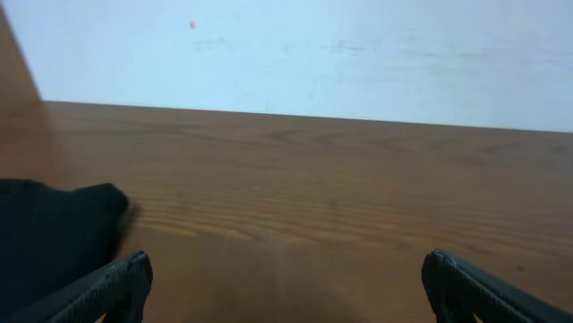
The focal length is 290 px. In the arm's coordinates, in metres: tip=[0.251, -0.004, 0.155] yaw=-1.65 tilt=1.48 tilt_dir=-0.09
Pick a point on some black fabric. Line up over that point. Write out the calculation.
Black fabric: pixel (58, 223)
Spot straight below the gripper: below the picture
Gap right in the picture ≈ -0.210 m
Gap up in the picture ≈ 0.138 m
Picture right, in the arm's axes = (cos(yaw), sin(yaw)) = (cos(-1.65), sin(-1.65)) = (-0.079, -0.997)
Picture up, in the arm's axes = (-sin(yaw), cos(yaw)) = (0.997, -0.079)
Move = gap right × picture right + gap up × picture up = -0.210 × (-0.079, -0.997) + 0.138 × (0.997, -0.079) = (0.154, 0.198) m
Target = tip + move = (0.251, -0.004) + (0.154, 0.198) = (0.405, 0.194) m
Length of the move = √(0.154² + 0.198²) = 0.251 m
Lined up before the move (within 0.02 m)? 0.251 ≥ 0.02, so no
